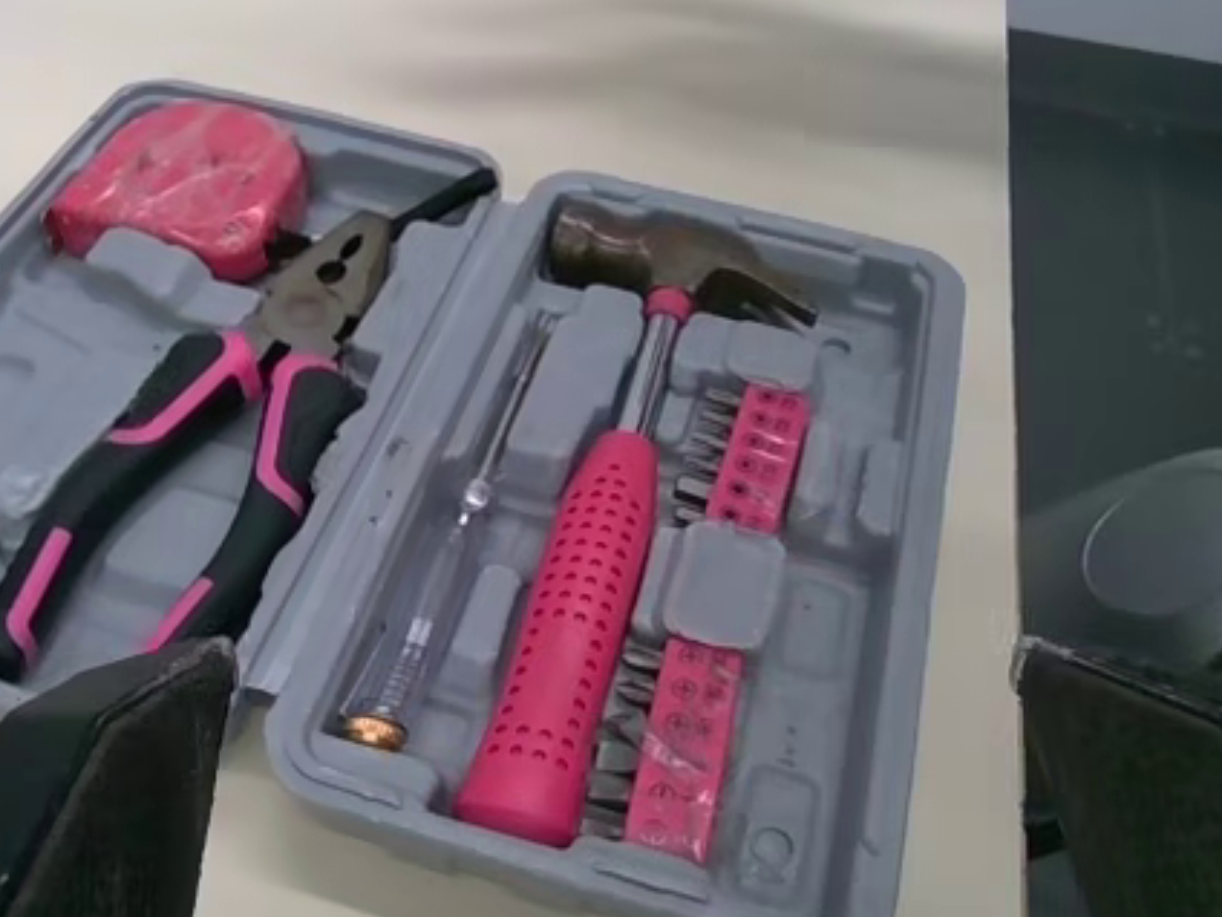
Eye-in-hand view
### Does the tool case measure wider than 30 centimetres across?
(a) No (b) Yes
a

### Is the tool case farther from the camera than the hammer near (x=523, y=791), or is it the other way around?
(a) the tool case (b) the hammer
a

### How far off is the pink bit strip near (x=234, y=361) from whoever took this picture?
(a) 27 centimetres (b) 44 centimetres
a

